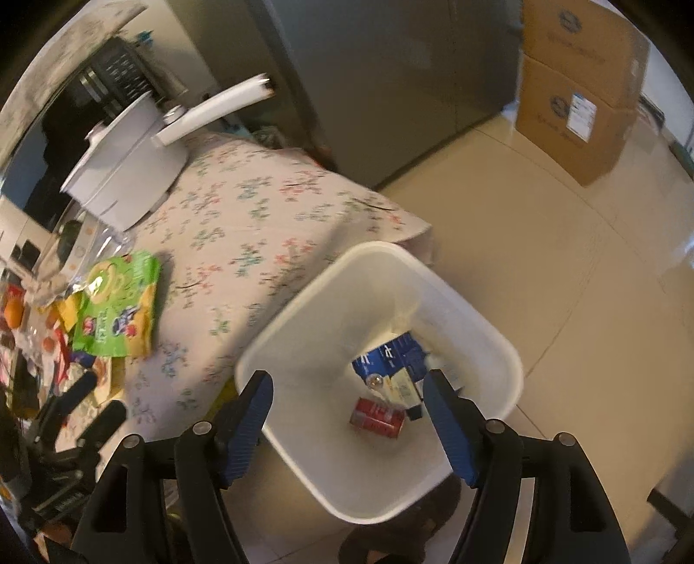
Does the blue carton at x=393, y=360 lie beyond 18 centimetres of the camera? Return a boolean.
true

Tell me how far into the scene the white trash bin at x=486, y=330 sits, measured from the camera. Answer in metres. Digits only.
0.219

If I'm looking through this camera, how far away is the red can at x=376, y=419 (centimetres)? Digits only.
37.9

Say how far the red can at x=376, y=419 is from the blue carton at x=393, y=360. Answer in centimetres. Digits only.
9.4

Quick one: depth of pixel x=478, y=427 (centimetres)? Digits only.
7.2

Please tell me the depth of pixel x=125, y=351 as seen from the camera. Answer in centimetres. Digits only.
22.6

